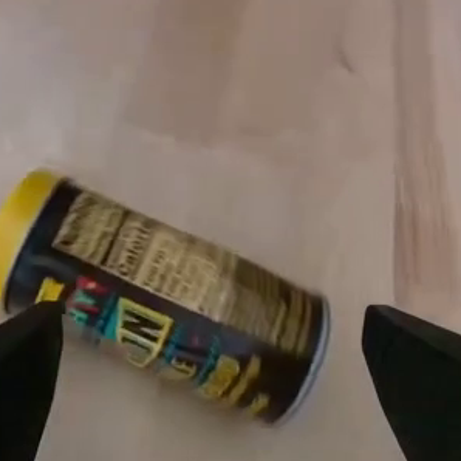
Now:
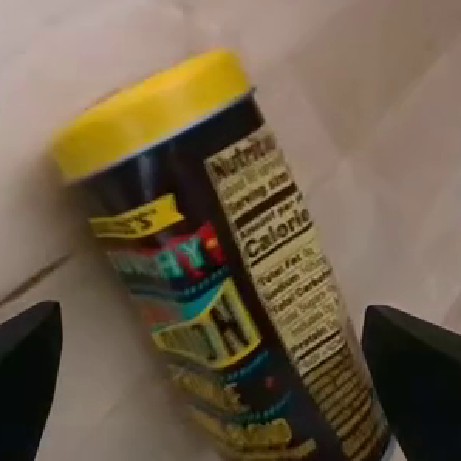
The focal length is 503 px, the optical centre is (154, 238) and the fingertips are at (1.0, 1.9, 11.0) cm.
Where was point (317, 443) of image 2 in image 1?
[260, 355]
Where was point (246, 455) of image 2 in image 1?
[230, 397]
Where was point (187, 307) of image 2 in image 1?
[107, 332]
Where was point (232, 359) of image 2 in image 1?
[159, 343]
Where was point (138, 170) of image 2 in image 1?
[19, 278]
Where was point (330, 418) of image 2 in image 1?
[258, 333]
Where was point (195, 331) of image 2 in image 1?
[126, 343]
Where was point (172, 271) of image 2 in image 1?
[81, 318]
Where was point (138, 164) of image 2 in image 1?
[16, 275]
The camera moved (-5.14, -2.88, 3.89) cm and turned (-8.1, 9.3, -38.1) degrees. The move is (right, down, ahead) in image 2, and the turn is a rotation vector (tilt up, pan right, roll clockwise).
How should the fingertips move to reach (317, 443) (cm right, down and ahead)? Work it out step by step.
Same point in image 1: (260, 355)
Lens distortion: small
With the camera's turn undone = (260, 355) rotated by (8.1, -9.3, 38.1) degrees = (112, 299)
Parallax in x = 112 - 317 = -205 px
Pixels from centre = 112 - 154 = -42 px
Depth = (focal length * move right - pixels from centre * move ahead) / parallax = (503 * (-5.14) - (-42) * 3.89) / (-205) = (-2585.42 - (-163.38)) / (-205) = -2422.04 / (-205) = 11.8 cm
Right of the camera = (x - centre x) * depth / focal length = (317 - 154) * 11.8 / 503 = 3.8 cm
Down from the camera = (y - centre y) * depth / focal length = (443 - 238) * 11.8 / 503 = 4.8 cm
From the fingertips = (right, down, depth) - fingertips = (3.8, 4.8, 11.8) - (1.0, 1.9, 11.0) = (2.8, 2.9, 0.8) cm
Between the fingers? no
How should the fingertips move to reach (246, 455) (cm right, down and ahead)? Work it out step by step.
Same point in image 1: (230, 397)
Lens distortion: small
With the camera's turn undone = (230, 397) rotated by (8.1, -9.3, 38.1) degrees = (64, 313)
Parallax in x = 64 - 246 = -182 px
Pixels from centre = 64 - 154 = -90 px
Depth = (focal length * move right - pixels from centre * move ahead) / parallax = (503 * (-5.14) - (-90) * 3.89) / (-182) = (-2585.42 - (-350.1)) / (-182) = -2235.32 / (-182) = 12.3 cm
Right of the camera = (x - centre x) * depth / focal length = (246 - 154) * 12.3 / 503 = 2.2 cm
Down from the camera = (y - centre y) * depth / focal length = (455 - 238) * 12.3 / 503 = 5.3 cm
From the fingertips = (right, down, depth) - fingertips = (2.2, 5.3, 12.3) - (1.0, 1.9, 11.0) = (1.2, 3.4, 1.3) cm
Between the fingers? no
